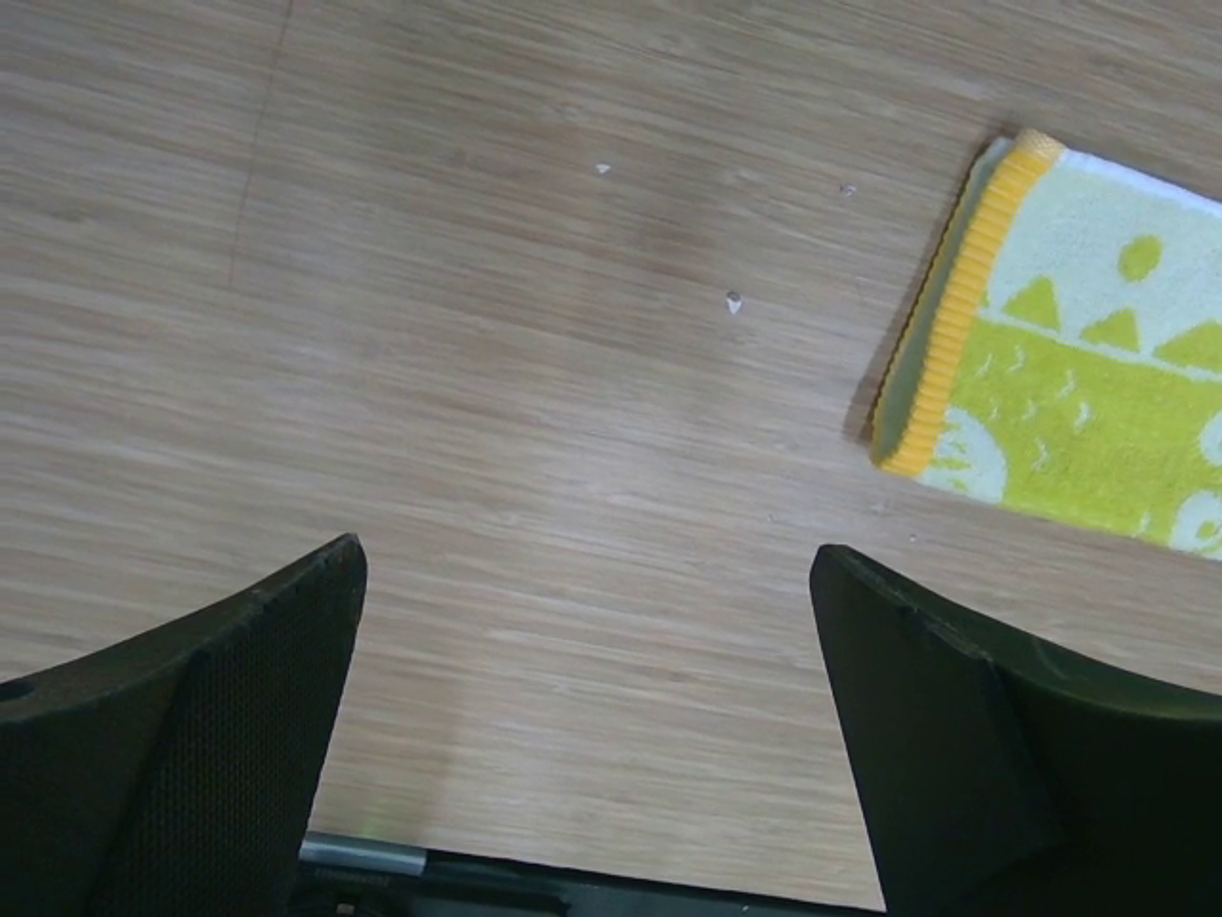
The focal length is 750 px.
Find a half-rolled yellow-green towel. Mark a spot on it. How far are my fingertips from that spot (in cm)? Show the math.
Where the fingertips would meet: at (596, 554), depth ≈ 14.9 cm
Half-rolled yellow-green towel: at (1054, 383), depth ≈ 27.0 cm
Ahead = object depth − fingertip depth = 27.0 − 14.9 = 12.1 cm
Right of the fingertips ≈ 16.4 cm
Down from the fingertips ≈ -4.7 cm
Total distance = √(ahead² + right² + down²) = √(12.1² + 16.4² + (-4.7)²) = 20.9 cm
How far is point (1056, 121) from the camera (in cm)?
24.3
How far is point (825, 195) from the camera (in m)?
0.248
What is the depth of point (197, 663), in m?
0.085
